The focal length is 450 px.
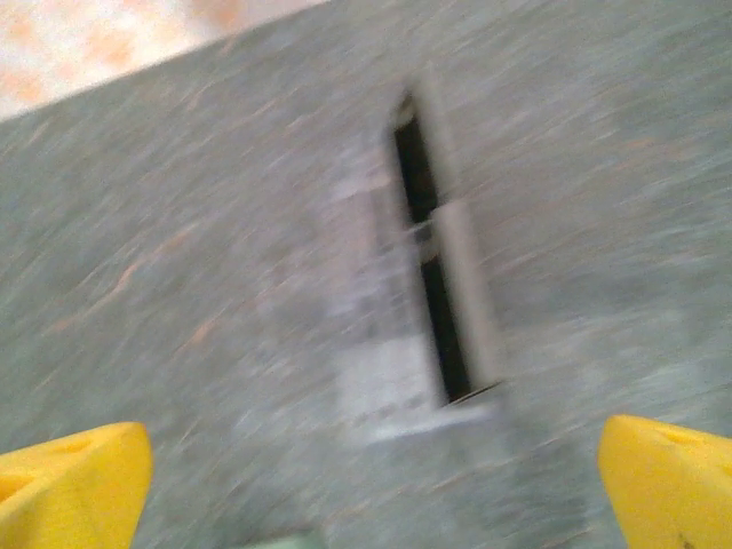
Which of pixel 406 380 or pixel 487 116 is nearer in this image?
pixel 406 380

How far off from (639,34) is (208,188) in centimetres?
38.5

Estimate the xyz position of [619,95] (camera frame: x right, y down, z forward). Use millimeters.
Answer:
(183, -129, 326)

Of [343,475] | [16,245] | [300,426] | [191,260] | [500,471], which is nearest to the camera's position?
[500,471]

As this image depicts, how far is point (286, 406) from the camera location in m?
0.33

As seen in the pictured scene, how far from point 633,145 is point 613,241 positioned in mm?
75

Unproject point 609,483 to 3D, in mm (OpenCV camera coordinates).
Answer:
(49, 44, 91)

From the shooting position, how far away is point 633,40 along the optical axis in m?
0.34

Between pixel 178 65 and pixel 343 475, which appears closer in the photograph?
pixel 343 475

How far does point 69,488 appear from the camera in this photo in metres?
0.07

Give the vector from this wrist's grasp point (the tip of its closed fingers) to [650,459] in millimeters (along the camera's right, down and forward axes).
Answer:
(49, -2, -16)

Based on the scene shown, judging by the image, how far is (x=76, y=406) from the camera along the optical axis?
38.5cm

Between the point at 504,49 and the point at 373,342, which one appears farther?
the point at 504,49

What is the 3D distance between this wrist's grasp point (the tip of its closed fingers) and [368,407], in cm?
22.0

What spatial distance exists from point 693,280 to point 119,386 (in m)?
0.43

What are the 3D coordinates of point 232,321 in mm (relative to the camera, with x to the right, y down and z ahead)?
(-113, 42, 365)

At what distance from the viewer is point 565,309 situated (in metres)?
0.29

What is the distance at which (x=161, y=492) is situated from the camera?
1.089 feet

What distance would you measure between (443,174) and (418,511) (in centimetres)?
20.4

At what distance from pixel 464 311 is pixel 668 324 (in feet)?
0.53

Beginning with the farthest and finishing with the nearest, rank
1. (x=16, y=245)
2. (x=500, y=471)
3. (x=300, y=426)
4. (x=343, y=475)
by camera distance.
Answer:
1. (x=16, y=245)
2. (x=300, y=426)
3. (x=343, y=475)
4. (x=500, y=471)

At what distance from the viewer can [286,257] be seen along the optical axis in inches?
14.56

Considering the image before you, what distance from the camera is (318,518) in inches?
11.46

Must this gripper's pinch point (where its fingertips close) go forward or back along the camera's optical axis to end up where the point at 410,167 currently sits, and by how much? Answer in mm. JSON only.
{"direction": "forward", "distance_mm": 147}

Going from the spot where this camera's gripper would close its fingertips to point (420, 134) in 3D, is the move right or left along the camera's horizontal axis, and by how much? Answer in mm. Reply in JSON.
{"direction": "right", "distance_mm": 26}

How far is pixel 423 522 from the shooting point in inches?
10.67

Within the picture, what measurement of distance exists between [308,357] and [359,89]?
24.5cm
